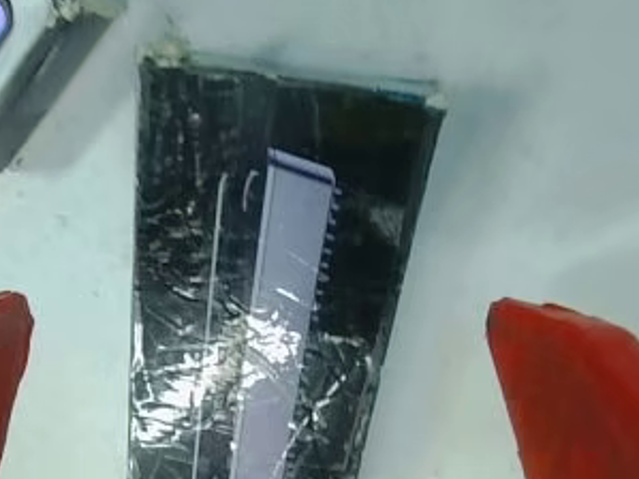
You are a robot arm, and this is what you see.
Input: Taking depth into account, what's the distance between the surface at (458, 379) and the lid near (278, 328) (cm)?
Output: 5.2 cm.
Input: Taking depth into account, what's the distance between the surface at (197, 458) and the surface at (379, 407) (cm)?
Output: 4.9 cm.
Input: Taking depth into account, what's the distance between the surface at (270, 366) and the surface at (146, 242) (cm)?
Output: 3.7 cm.
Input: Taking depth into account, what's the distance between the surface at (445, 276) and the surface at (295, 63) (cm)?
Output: 5.6 cm.
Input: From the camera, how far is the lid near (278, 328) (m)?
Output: 0.133 m.
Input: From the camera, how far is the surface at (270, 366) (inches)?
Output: 5.3 in.
